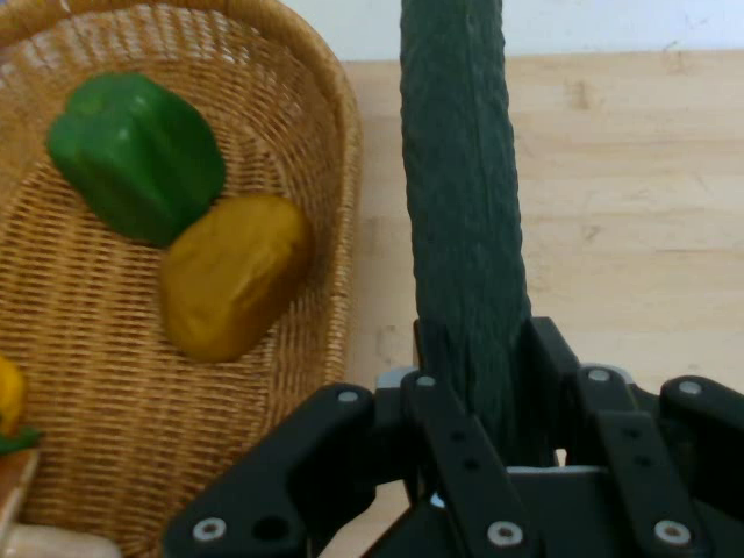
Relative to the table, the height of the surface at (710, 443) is 21.5 cm.
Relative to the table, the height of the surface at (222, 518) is 24.7 cm.
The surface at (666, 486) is 24.8 cm above the table.
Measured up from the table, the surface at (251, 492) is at 24.2 cm.
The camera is 35.6 cm above the table.
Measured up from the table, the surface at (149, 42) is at 3.2 cm.
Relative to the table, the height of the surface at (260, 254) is 5.8 cm.
